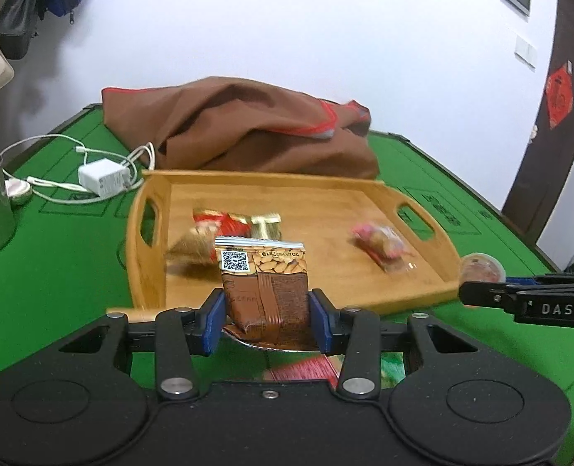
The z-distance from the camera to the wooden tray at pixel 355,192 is 19.3 in.
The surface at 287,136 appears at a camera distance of 17.2 in.
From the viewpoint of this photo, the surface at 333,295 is 11.2 in away.
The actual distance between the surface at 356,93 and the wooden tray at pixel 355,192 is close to 21.6 in.
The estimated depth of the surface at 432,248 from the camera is 14.3 in.
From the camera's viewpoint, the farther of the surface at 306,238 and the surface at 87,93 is the surface at 87,93.
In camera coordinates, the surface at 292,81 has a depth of 32.5 in.
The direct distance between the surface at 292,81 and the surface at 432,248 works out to 26.5 in.
